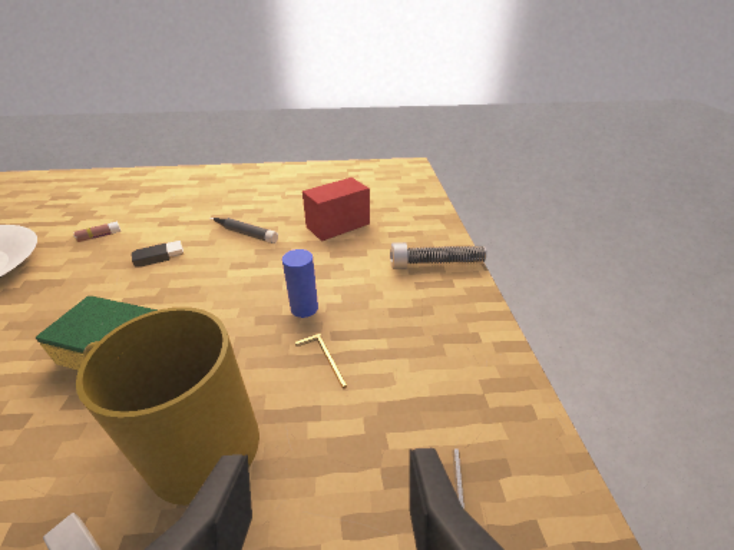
How far is the point at x=93, y=322 from me, looking through this camera?
a: 156 mm
b: 35 mm
c: 328 mm
d: 74 mm
c
How far is the bolt at x=433, y=255 from me, looking through this camera?
a: 214 mm
b: 433 mm
b
How far is the plug at x=156, y=254 from me, looking through this camera?
a: 838 mm
b: 242 mm
c: 450 mm
d: 1560 mm
c
How far is the block at x=336, y=208 from me, looking through this camera?
a: 248 mm
b: 919 mm
c: 1770 mm
d: 478 mm
d
How far is the cylinder at x=300, y=282 from me, looking through this camera?
a: 1131 mm
b: 355 mm
c: 2018 mm
d: 634 mm
b
